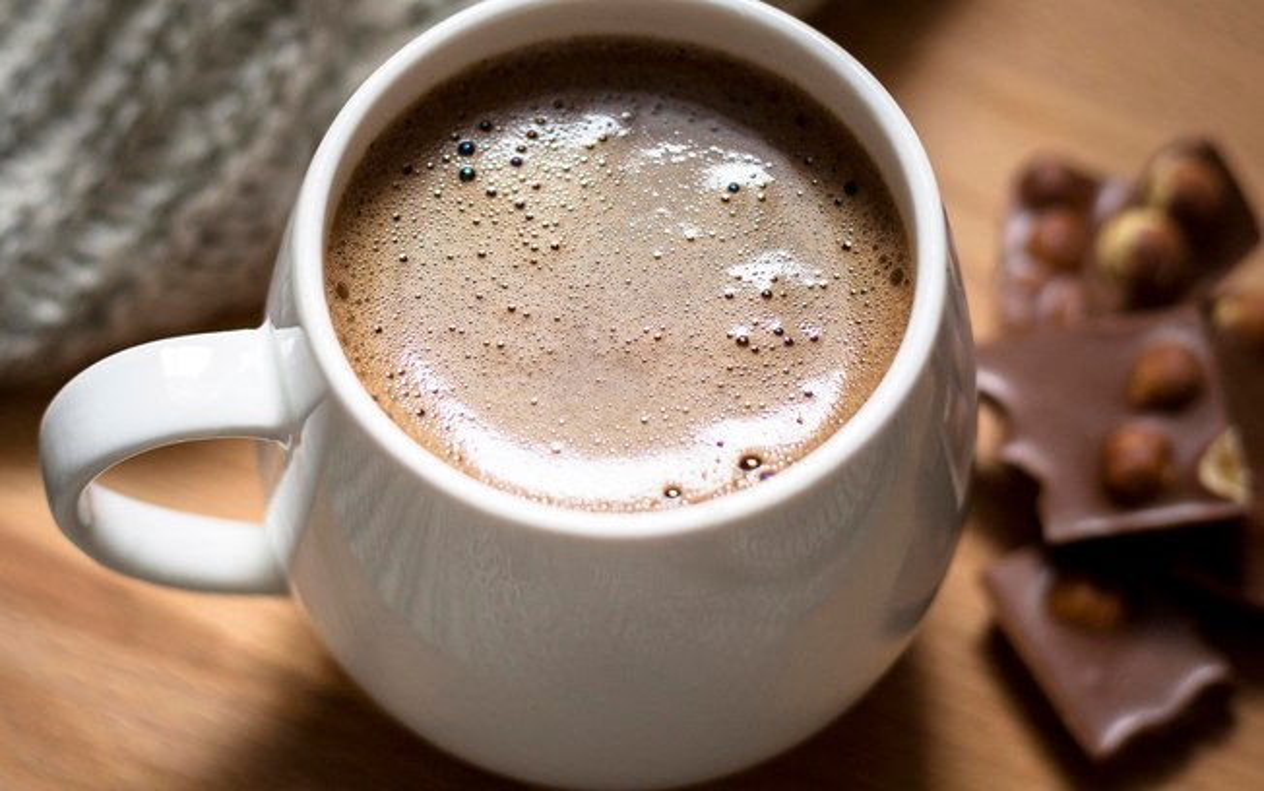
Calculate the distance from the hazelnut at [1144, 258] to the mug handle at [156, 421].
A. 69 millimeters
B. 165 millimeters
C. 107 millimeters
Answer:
B. 165 millimeters
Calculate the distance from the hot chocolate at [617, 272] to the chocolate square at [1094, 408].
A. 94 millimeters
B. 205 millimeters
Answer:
A. 94 millimeters
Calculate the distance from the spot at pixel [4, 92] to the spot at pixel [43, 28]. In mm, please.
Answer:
11 millimeters.
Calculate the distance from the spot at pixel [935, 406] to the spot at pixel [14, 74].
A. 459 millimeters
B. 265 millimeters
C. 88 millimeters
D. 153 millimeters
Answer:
D. 153 millimeters
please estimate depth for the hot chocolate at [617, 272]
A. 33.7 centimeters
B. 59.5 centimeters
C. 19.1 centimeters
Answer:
A. 33.7 centimeters
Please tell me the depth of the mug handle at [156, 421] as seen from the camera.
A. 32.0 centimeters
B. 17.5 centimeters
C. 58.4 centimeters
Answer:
A. 32.0 centimeters
